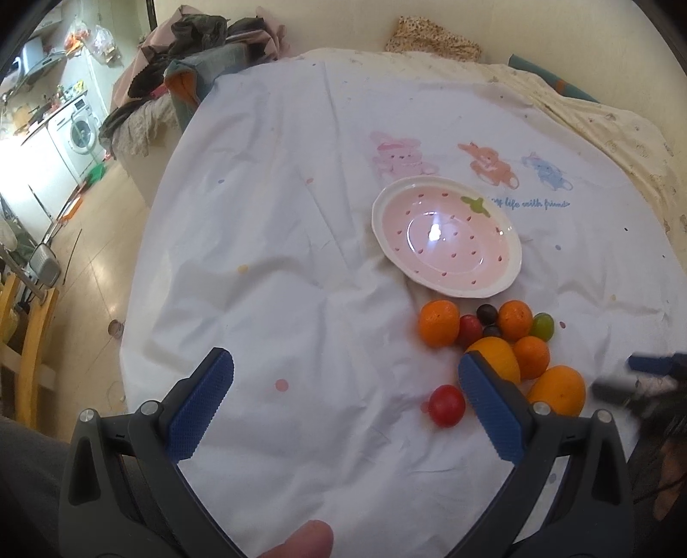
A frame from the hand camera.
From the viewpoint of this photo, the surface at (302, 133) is 16.5 inches away.
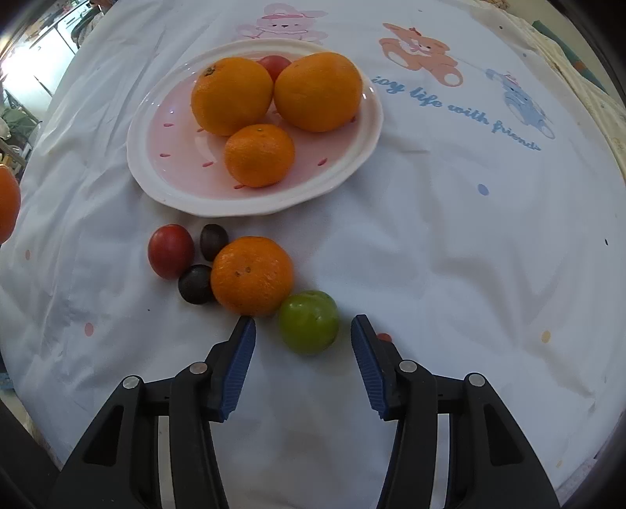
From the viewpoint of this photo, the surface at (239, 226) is 5.5 inches away.
